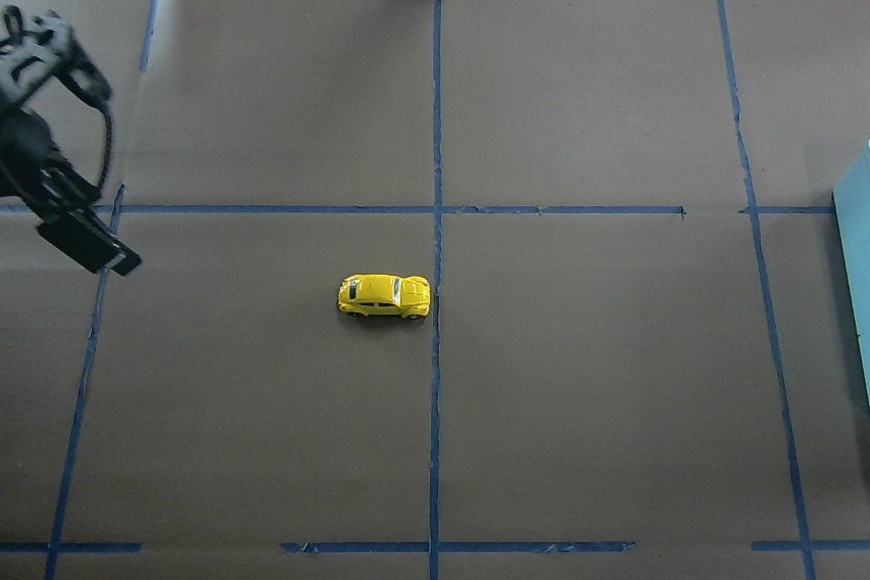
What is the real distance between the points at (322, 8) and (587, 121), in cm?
41.0
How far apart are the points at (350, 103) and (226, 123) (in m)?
0.17
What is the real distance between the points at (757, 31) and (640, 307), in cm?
45.7
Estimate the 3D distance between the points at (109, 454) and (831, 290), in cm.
85.8
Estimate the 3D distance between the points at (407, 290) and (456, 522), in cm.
26.4
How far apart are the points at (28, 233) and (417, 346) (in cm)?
50.8
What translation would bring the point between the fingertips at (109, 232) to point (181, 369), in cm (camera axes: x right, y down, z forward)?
-0.8, 14.2, 18.7
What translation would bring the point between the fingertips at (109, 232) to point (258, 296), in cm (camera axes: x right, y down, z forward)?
7.3, 5.8, 21.9
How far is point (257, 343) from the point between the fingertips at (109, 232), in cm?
24.1
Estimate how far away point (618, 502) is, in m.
0.78
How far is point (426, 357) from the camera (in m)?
0.83
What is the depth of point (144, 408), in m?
0.81
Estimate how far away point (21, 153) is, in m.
0.50
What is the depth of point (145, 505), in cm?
76.6
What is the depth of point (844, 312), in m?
0.85
